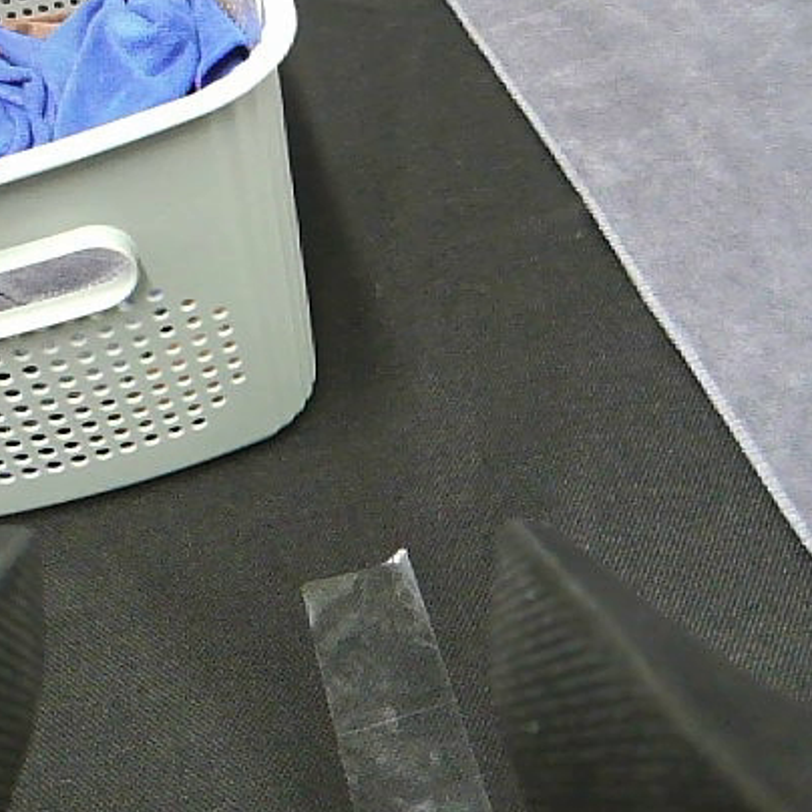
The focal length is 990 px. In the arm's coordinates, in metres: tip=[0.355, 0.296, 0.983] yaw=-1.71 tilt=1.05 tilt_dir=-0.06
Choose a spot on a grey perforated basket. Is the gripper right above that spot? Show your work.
Grey perforated basket: pixel (121, 380)
Going straight down, the gripper lands: below the picture
Gap right in the picture ≈ -0.077 m
Gap up in the picture ≈ 0.174 m
Picture right, in the arm's axes = (cos(yaw), sin(yaw)) = (cos(-1.71), sin(-1.71)) = (-0.139, -0.990)
Picture up, in the arm's axes = (-sin(yaw), cos(yaw)) = (0.990, -0.139)
Move = gap right * picture right + gap up * picture up = -0.077 * (-0.139, -0.990) + 0.174 * (0.990, -0.139) = (0.183, 0.052) m
New position = tip + move = (0.355, 0.296) + (0.183, 0.052) = (0.538, 0.348) m
Distance to move = sqrt(0.183^2 + 0.052^2) = 0.190 m
Lined up (within 0.02 m)? 0.190 >= 0.02, so no
